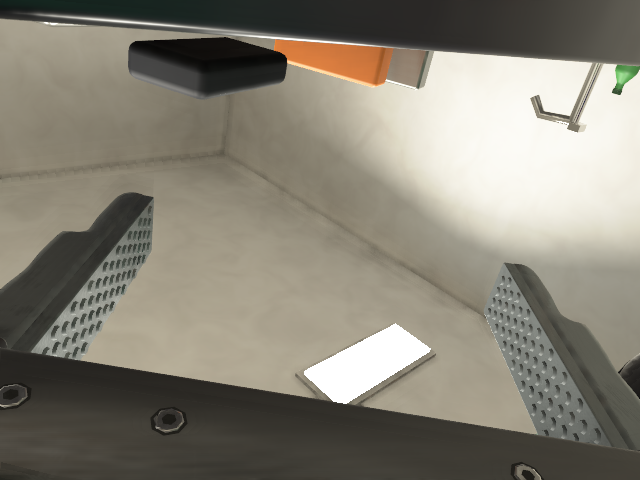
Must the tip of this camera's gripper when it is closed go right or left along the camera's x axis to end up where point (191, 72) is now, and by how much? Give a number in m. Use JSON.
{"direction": "left", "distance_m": 0.034}

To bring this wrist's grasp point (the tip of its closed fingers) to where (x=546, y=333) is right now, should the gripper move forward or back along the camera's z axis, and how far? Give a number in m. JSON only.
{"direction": "back", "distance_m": 0.034}

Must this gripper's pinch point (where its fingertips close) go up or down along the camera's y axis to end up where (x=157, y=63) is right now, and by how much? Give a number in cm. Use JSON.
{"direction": "up", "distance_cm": 5.0}

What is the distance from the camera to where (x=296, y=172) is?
233.22 inches

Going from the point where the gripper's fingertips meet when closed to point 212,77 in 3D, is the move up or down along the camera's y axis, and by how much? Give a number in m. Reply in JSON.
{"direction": "up", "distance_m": 0.046}

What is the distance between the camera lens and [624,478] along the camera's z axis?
0.075 m

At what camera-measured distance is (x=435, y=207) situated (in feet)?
15.326

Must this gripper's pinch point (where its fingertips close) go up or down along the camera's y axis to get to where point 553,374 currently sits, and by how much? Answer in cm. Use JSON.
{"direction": "down", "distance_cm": 2.7}

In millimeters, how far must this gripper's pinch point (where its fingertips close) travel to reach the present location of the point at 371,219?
5120

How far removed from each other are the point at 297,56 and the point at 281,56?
0.215 ft

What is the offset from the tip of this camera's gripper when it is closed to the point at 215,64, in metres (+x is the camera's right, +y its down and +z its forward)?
(-0.029, -0.050, -0.035)

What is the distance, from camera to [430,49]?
9.2cm

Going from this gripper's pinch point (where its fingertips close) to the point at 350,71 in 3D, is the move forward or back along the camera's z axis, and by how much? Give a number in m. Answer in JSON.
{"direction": "forward", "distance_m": 0.048}

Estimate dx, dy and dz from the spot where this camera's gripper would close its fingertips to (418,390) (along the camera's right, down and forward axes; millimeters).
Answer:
(683, 1042, 3395)

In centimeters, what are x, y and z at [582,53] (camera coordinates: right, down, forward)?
(7.1, -5.0, 13.8)

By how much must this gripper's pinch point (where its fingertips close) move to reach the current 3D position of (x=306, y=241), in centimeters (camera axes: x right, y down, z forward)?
(-13.8, 1.0, 499.1)

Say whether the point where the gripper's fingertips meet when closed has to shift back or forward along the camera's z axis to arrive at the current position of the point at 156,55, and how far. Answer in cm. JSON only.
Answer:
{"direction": "back", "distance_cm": 3.5}

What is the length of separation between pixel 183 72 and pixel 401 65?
0.156 metres

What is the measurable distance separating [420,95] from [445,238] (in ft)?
4.263

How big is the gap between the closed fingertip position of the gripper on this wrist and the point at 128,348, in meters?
3.536
